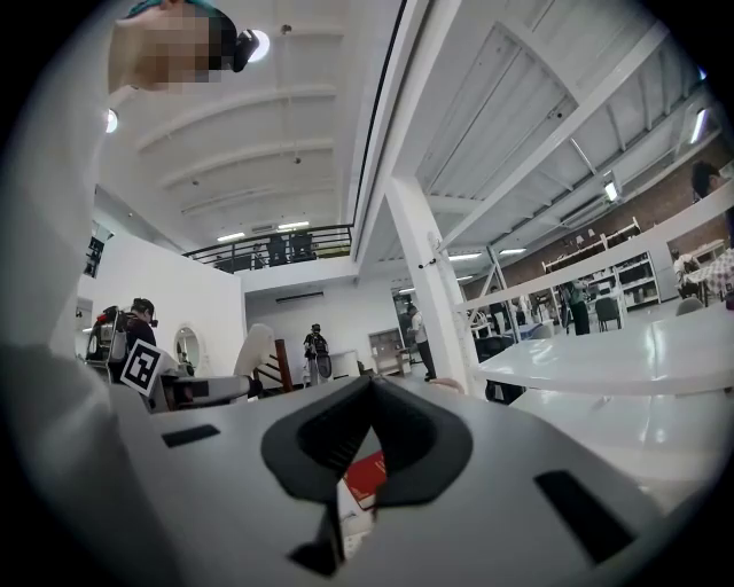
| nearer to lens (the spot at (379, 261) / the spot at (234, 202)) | The spot at (379, 261) |
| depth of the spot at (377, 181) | 1.66 m |
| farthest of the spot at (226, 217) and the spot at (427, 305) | The spot at (226, 217) |
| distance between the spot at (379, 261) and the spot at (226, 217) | 6.29 m |
